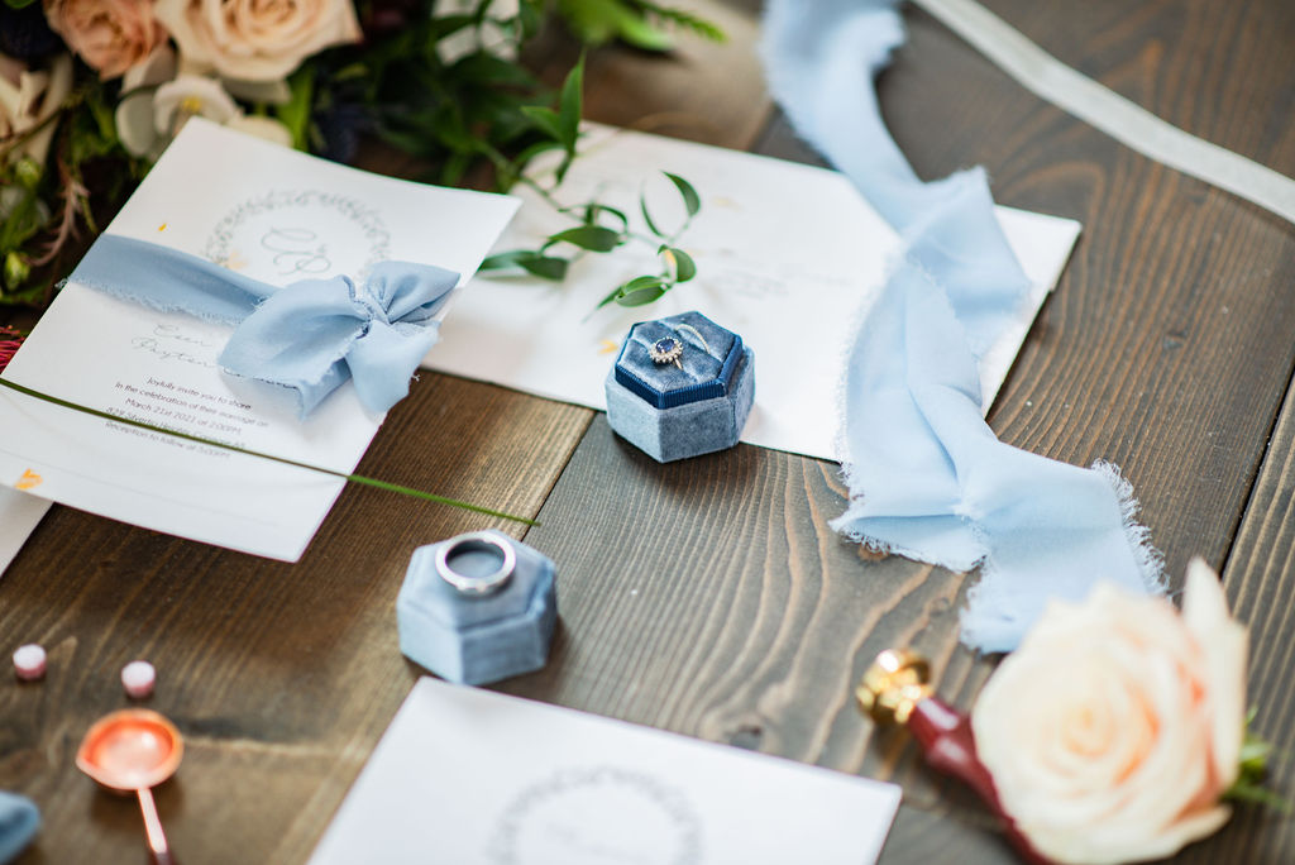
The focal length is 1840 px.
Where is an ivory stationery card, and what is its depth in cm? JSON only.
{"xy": [741, 285], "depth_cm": 64.7}
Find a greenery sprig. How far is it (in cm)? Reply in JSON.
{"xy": [600, 218], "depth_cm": 67.4}
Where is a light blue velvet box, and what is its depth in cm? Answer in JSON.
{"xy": [477, 616], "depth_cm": 51.3}
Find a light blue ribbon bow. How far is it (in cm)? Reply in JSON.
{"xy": [291, 316], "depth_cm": 58.5}
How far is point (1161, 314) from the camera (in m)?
0.630
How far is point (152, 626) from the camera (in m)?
0.543
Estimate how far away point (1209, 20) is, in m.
0.752
